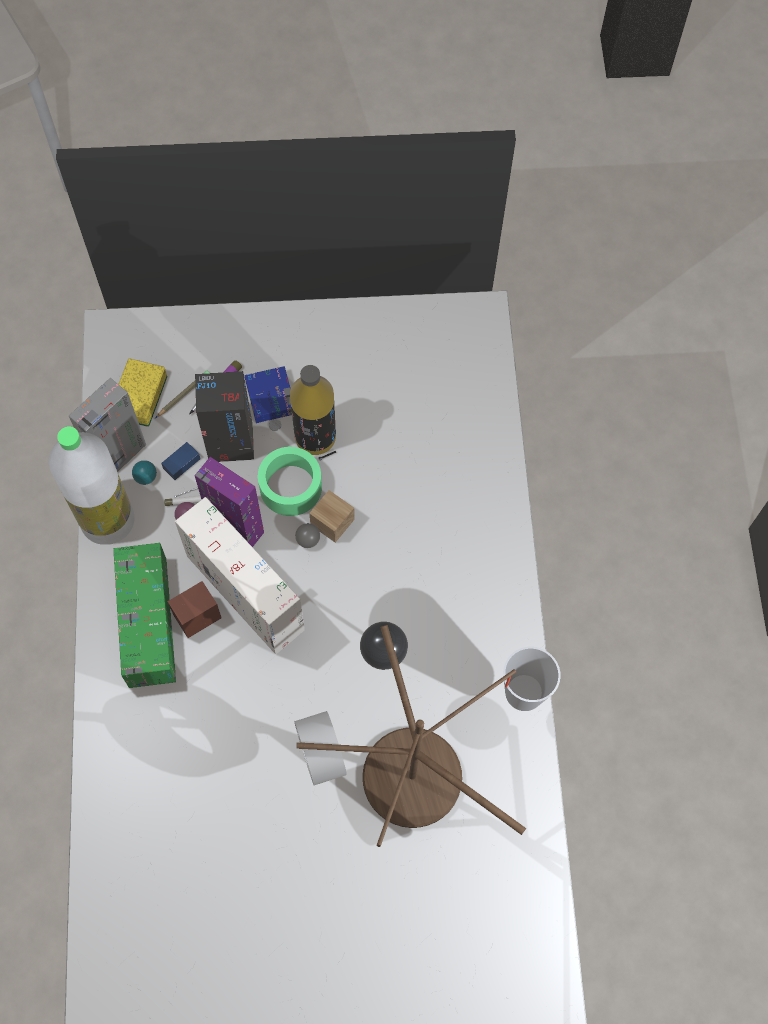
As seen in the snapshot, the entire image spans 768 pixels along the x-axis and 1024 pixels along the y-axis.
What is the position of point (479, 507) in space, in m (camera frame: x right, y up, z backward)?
(0.155, 0.007, -2.226)

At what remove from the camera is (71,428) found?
192.8 cm

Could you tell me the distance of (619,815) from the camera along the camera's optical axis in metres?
2.945

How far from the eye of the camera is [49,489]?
10.566ft

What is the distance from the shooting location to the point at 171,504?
2214mm

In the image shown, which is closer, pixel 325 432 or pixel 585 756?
pixel 325 432

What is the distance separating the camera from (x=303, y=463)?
2.225 metres

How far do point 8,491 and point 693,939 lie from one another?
182.7 cm

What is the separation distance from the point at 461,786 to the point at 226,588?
0.478 m

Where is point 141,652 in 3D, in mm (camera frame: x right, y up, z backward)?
(-363, -210, -2052)

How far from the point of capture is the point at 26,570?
10.313 ft

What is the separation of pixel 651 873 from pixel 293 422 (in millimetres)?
1351

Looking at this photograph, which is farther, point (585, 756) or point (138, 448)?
point (585, 756)

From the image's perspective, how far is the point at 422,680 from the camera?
211.5cm

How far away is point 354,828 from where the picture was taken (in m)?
2.028

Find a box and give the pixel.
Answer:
(231,498)

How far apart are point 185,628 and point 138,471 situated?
282mm

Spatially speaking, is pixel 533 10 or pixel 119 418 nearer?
pixel 119 418
